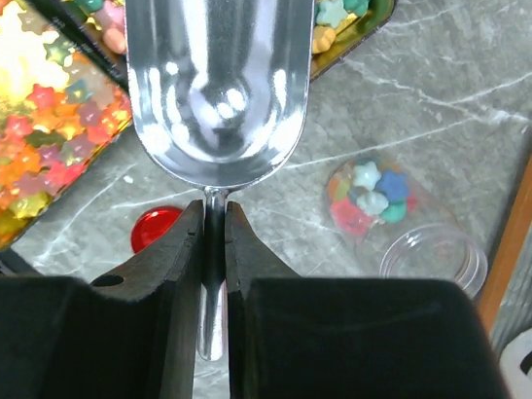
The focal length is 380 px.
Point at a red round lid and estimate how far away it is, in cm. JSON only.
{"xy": [157, 221], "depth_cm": 34.8}
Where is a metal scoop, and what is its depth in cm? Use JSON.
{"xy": [219, 2], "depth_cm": 11.3}
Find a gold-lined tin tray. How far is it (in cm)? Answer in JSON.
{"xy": [14, 112], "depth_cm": 30.1}
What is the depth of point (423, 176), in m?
0.354
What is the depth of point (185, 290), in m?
0.068
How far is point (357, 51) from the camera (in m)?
0.306
